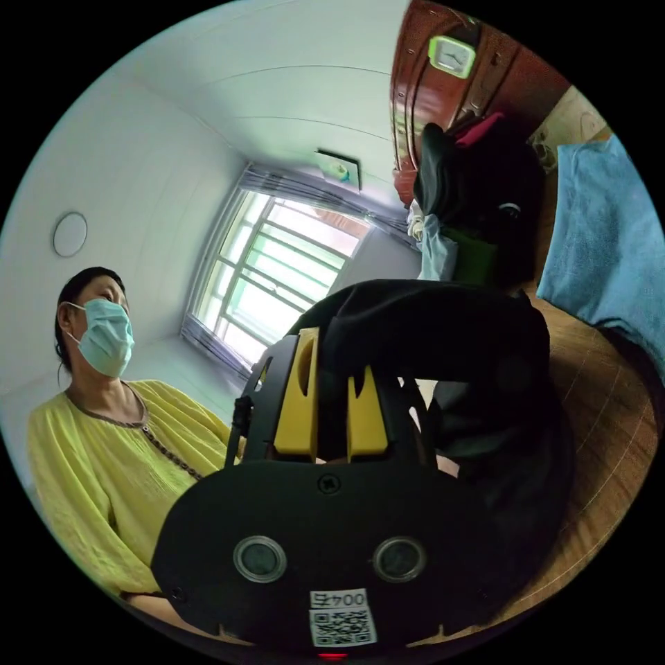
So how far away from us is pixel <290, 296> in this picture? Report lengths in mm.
Pixel <290, 296> sits about 2740mm away.
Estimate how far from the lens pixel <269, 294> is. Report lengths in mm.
Estimated at 2782mm.
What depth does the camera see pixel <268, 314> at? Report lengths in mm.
Estimated at 2895mm.
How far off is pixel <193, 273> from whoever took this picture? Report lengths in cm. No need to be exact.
Pixel <193, 273> sits about 267cm away.
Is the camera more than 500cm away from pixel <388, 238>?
No
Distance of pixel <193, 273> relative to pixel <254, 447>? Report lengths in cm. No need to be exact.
Around 369cm.
